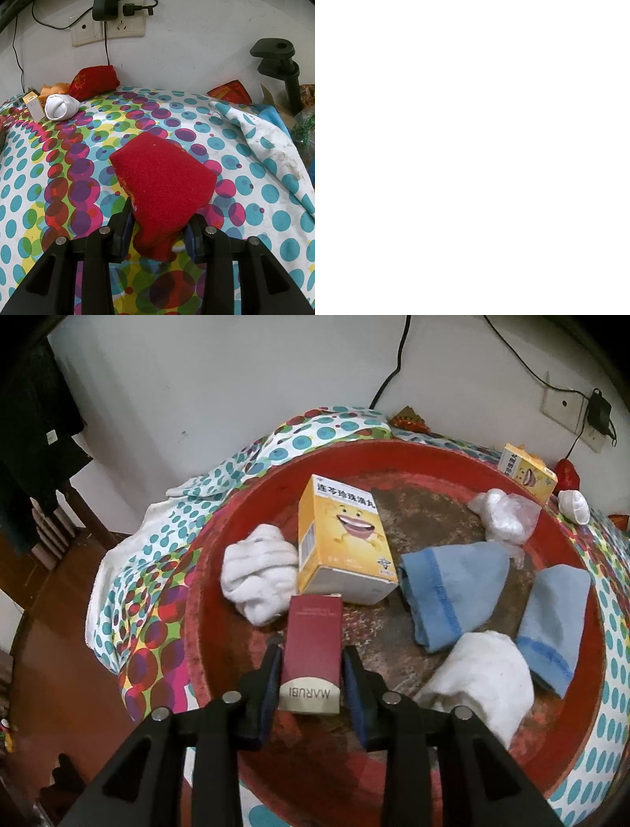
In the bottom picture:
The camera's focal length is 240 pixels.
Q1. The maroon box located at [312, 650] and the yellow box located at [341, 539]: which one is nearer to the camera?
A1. the maroon box

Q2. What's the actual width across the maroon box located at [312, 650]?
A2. roughly 26 mm

